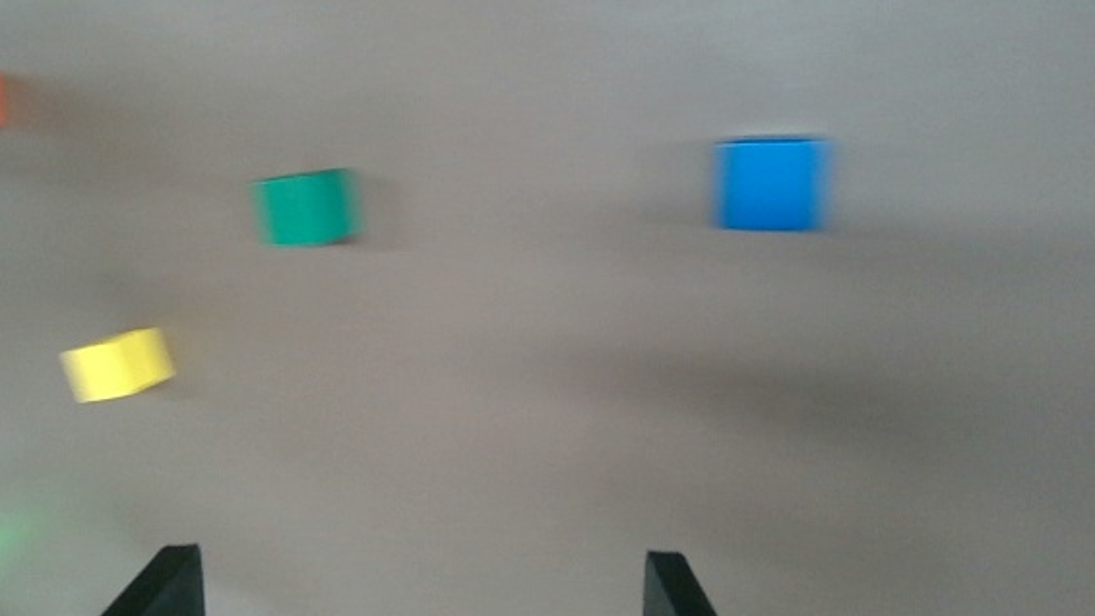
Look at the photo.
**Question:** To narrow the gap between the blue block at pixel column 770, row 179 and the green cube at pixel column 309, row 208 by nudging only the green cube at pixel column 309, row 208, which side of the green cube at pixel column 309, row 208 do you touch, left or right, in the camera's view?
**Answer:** Left

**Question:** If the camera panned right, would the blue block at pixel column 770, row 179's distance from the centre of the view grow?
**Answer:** No

